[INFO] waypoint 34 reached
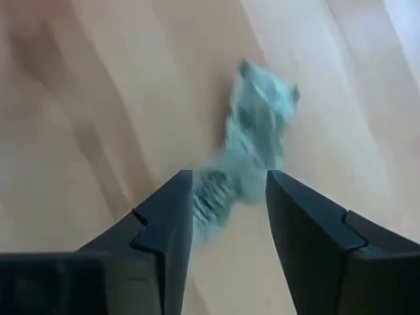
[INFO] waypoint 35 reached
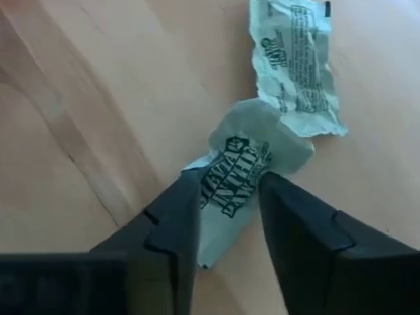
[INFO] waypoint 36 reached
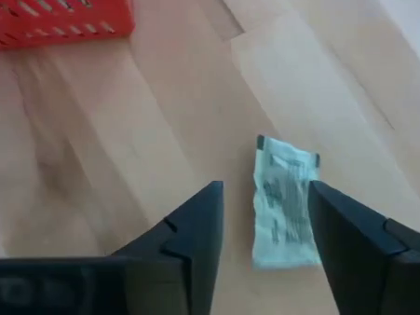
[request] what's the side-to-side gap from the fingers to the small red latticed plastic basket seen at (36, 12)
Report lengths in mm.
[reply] Just about 90 mm left.
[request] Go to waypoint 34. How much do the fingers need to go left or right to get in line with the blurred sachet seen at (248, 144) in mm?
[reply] I'd say 9 mm right.
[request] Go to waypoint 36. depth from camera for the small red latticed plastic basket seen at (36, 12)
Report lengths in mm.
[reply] Roughly 116 mm from the viewpoint.
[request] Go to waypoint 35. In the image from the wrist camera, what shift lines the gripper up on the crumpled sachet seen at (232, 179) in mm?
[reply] Shift 2 mm left and 7 mm up.
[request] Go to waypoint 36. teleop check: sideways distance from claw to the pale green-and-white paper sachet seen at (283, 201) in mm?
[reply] It comes to 7 mm right.
